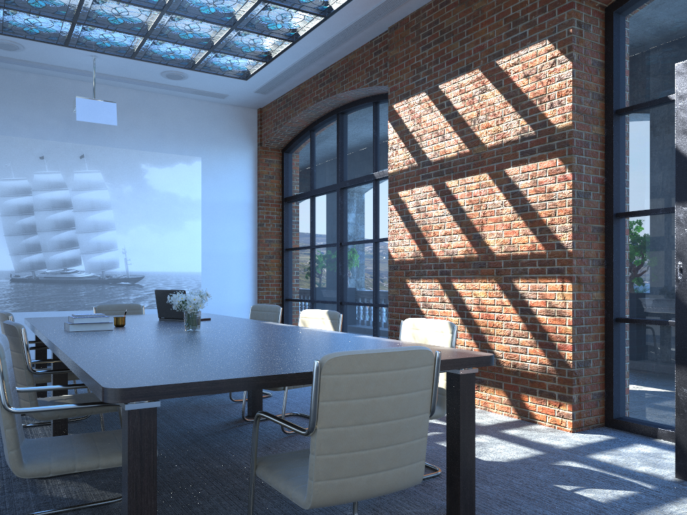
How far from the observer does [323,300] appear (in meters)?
8.83

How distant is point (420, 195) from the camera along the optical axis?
6143mm

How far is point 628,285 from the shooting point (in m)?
4.69

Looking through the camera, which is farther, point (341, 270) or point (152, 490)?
point (341, 270)

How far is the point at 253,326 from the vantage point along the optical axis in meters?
4.65

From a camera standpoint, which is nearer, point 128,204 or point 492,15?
point 492,15

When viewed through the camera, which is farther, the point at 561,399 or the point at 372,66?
the point at 372,66

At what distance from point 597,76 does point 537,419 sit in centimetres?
280

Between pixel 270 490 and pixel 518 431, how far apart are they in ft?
7.18

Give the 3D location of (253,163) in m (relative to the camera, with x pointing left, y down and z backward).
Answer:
(1.47, -1.93, -9.77)

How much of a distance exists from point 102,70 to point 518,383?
22.0 feet

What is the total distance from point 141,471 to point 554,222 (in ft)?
12.2

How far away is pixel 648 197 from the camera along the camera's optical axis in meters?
4.54

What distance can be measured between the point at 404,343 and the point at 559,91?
2.61 meters

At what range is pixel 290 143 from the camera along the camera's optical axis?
9.65 meters

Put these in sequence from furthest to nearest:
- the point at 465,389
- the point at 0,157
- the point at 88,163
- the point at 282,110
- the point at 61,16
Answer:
the point at 282,110 → the point at 88,163 → the point at 0,157 → the point at 61,16 → the point at 465,389

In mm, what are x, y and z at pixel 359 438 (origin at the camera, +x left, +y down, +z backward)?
(-59, 565, -2130)

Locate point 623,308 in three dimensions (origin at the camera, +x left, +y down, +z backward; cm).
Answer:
(-222, 21, -472)

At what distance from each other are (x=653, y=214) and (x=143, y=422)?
4.02 metres

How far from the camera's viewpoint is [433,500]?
3.16 m

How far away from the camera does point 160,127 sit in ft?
29.5

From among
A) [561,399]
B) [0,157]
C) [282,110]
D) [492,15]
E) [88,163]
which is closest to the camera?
[561,399]

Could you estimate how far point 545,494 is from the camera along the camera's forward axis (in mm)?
3251
